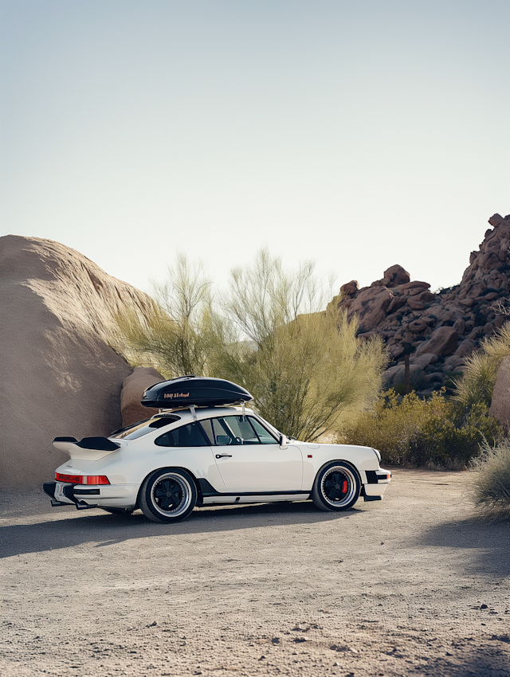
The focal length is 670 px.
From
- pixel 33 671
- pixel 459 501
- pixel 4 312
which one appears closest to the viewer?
pixel 33 671

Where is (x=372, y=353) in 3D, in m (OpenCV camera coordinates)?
(3.83, 0.48, 21.92)

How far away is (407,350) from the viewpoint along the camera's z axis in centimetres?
5012

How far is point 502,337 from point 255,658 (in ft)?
88.2

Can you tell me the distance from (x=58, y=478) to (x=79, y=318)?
25.0 ft

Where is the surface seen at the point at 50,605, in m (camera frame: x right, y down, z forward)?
(-1.55, 2.02, 5.09)

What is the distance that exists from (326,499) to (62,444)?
12.2 feet

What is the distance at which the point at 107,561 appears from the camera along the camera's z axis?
21.6 feet

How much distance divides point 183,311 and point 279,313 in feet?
8.96

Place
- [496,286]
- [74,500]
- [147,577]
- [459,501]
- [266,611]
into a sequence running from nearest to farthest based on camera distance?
1. [266,611]
2. [147,577]
3. [74,500]
4. [459,501]
5. [496,286]

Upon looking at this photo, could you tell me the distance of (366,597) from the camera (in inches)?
201

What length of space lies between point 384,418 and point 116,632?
1585 cm

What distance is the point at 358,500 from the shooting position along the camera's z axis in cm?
1086

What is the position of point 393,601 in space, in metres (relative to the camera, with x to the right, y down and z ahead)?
(1.03, 1.96, 4.99)

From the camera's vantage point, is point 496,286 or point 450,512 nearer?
point 450,512

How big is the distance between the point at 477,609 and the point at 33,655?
9.90 ft

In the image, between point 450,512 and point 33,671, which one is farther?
point 450,512

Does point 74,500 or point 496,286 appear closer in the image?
point 74,500

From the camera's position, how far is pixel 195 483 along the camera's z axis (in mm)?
8961

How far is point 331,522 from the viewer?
8703mm

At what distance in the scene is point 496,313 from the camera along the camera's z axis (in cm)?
4766

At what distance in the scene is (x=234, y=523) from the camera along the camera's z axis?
8766mm

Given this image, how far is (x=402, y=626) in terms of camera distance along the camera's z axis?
442 centimetres
